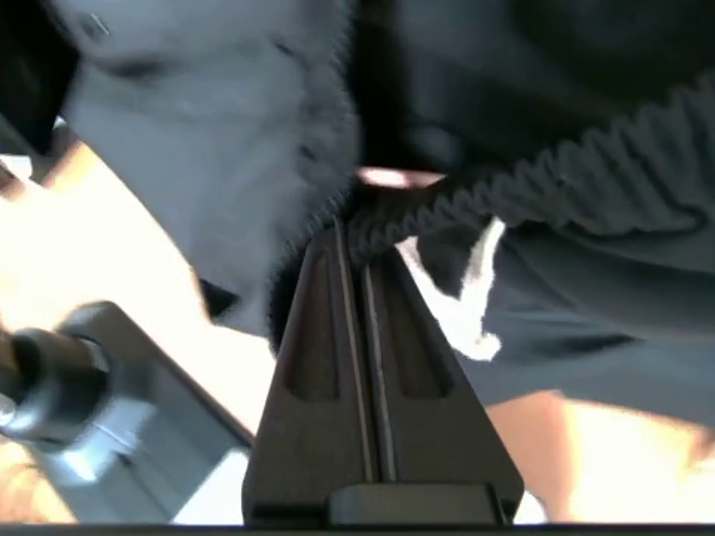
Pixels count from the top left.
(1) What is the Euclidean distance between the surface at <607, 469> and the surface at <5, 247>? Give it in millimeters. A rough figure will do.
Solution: 1955 mm.
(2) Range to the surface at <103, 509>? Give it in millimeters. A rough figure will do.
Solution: 376 mm.
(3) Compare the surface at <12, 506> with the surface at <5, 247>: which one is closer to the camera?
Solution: The surface at <12, 506>.
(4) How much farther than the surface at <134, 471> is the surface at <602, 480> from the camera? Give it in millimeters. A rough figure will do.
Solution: 701 mm.
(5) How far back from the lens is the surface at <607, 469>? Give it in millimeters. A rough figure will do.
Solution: 1091 mm.
